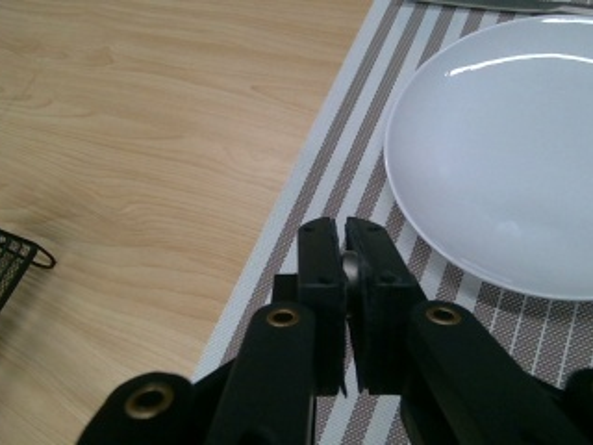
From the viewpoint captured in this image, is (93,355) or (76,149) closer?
(93,355)

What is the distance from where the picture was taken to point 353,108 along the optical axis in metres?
0.315

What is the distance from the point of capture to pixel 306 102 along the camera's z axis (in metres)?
0.329

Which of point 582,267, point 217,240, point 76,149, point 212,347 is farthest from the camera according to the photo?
point 76,149

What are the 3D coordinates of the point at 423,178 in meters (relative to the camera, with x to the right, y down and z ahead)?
(0.085, -0.029, 0.267)

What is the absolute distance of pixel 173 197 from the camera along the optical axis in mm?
329

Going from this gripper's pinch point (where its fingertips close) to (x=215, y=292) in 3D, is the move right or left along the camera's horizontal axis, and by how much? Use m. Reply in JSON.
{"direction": "left", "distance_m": 0.068}

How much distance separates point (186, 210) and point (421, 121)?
190 millimetres

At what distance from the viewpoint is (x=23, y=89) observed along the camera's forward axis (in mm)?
439

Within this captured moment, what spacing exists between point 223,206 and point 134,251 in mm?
80

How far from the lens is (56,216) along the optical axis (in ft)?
1.169

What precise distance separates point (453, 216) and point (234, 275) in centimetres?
15.4

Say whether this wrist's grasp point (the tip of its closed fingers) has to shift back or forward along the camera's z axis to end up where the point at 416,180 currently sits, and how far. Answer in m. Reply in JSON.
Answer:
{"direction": "forward", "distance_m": 0.154}

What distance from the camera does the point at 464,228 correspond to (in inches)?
9.81

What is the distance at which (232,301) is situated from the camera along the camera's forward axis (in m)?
0.281

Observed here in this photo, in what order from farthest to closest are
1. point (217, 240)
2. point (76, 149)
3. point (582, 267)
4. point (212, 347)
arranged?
point (76, 149) → point (217, 240) → point (212, 347) → point (582, 267)

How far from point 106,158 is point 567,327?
373 mm

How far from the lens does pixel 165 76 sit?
387 millimetres

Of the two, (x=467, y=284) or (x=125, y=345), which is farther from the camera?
(x=125, y=345)

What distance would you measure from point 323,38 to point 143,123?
0.588 ft

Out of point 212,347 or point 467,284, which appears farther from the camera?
point 212,347

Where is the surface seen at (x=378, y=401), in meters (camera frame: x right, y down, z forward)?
(0.048, 0.104, 0.232)

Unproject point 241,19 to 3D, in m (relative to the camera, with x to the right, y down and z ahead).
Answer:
(-0.053, -0.197, 0.389)

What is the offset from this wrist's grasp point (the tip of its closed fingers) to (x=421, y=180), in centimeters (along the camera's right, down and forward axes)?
(7.2, -3.4, 15.4)

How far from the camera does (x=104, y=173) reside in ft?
1.181

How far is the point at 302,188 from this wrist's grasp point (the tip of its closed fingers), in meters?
0.190

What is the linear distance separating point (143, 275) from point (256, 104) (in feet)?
0.546
